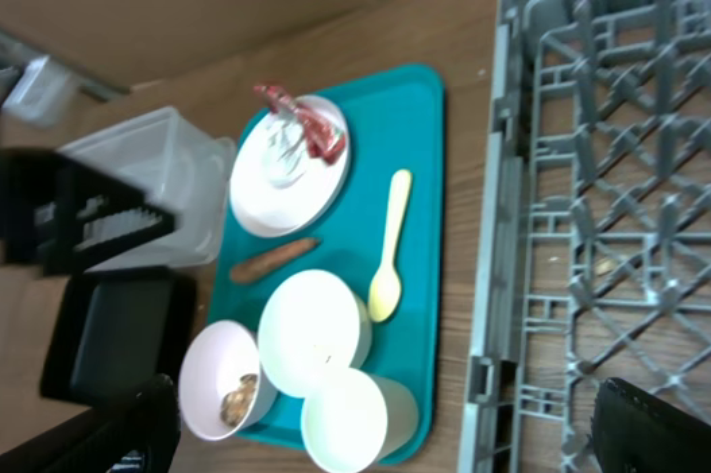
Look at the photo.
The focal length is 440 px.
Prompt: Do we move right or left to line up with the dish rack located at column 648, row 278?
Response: right

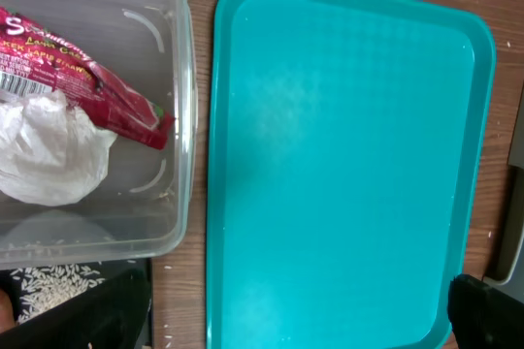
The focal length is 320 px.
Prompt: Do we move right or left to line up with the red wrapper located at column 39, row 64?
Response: left

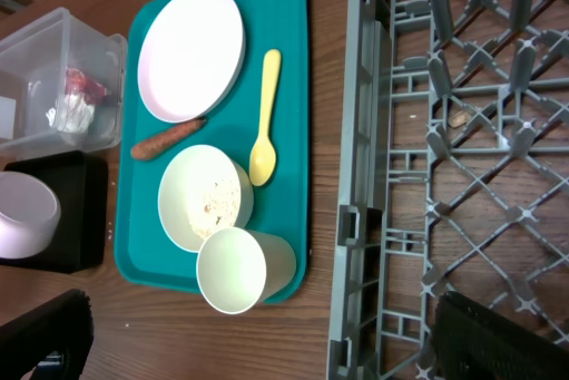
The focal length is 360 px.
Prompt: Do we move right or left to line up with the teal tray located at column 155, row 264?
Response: left

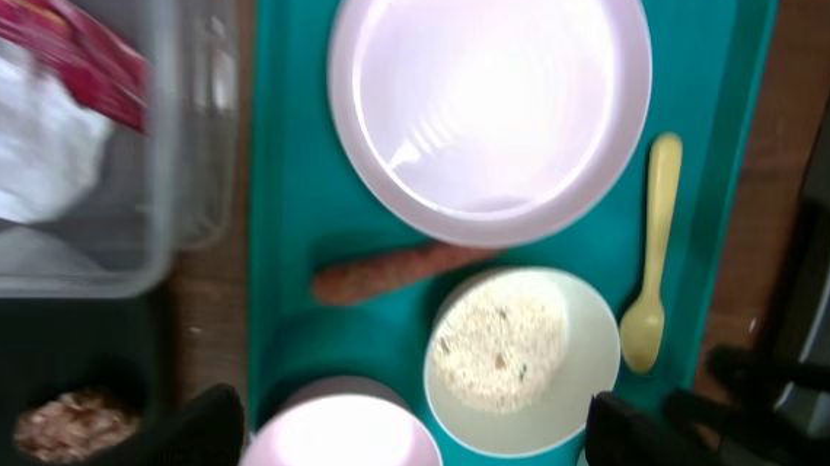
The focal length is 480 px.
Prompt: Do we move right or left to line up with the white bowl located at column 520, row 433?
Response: right

